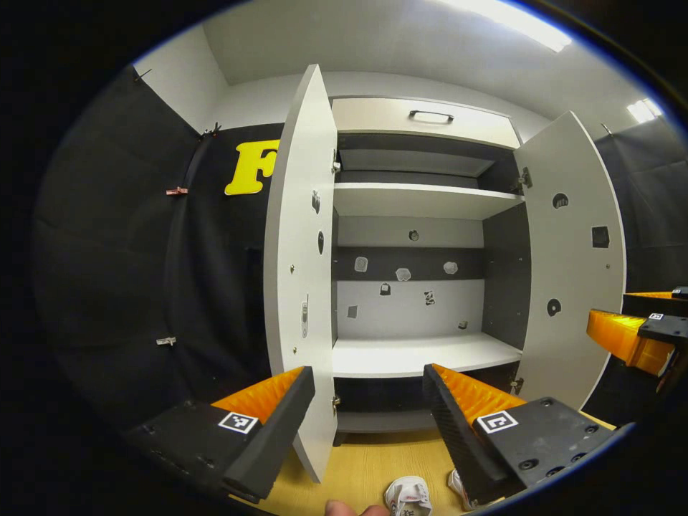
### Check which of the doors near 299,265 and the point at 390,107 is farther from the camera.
It would be the point at 390,107.

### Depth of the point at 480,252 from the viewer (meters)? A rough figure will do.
Its depth is about 0.68m.

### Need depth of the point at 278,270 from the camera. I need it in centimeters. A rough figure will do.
Its depth is about 21cm.

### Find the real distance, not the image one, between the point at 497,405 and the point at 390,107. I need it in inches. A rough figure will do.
Roughly 27in.

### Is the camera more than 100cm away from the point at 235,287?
No

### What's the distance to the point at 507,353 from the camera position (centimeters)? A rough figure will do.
It's roughly 42cm from the lens.

